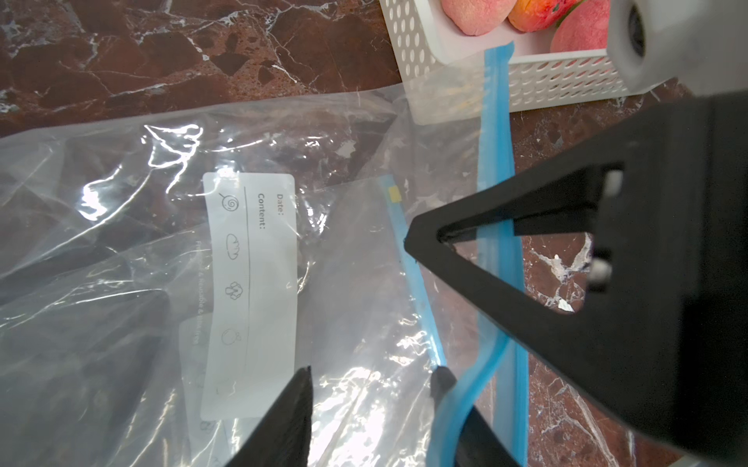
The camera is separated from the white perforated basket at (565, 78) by 23.6 cm.
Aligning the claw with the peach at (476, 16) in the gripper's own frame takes 10.4 cm to the right and 15.0 cm up.
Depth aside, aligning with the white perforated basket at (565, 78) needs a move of 17.3 cm to the right and 9.7 cm up.
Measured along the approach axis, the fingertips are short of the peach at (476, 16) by 26.3 cm.
